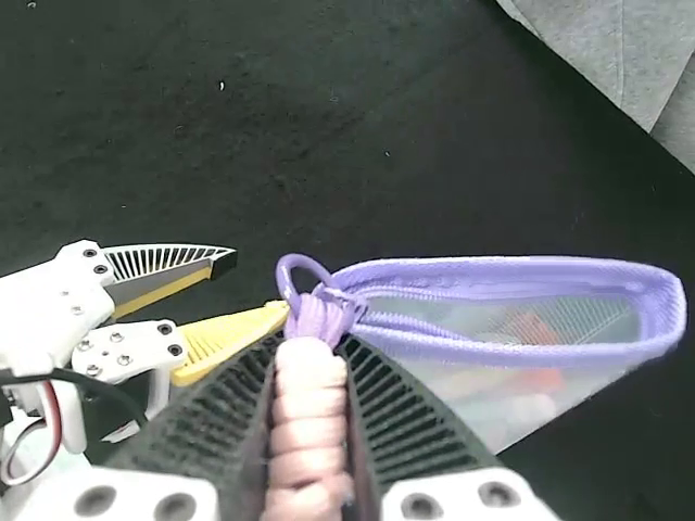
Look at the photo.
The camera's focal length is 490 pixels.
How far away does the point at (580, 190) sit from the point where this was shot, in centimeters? Around 39.8 cm.
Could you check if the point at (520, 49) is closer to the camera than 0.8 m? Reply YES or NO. YES
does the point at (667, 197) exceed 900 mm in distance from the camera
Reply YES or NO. NO
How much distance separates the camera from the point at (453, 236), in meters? 0.379 m, roughly.
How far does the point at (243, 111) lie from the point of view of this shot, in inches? 15.8 in or so.
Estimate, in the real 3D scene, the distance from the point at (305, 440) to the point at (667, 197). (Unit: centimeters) Approximately 41.5 cm.
